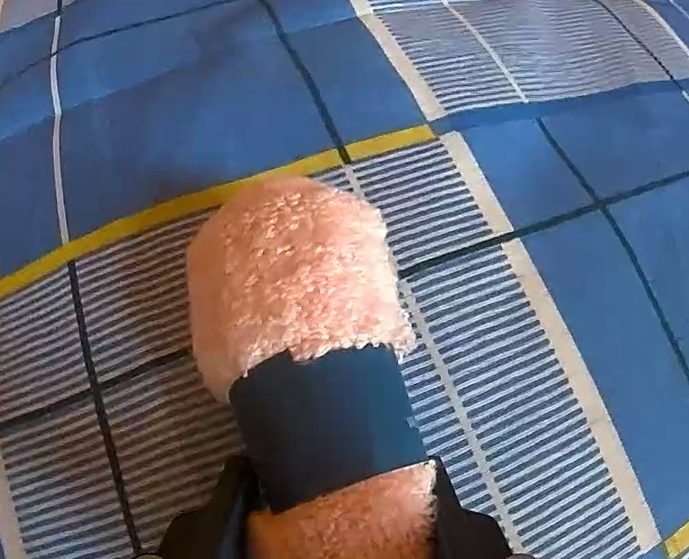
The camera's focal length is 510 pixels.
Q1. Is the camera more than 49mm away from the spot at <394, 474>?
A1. Yes

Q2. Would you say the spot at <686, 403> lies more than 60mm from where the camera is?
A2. Yes

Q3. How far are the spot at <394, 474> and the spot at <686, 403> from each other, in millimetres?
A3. 108

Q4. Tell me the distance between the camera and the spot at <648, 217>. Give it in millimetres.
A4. 162

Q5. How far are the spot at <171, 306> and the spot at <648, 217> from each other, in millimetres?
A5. 165

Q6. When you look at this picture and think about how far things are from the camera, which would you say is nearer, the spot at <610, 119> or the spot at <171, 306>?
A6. spot at <171, 306>

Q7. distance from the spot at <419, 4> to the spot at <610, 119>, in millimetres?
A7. 98

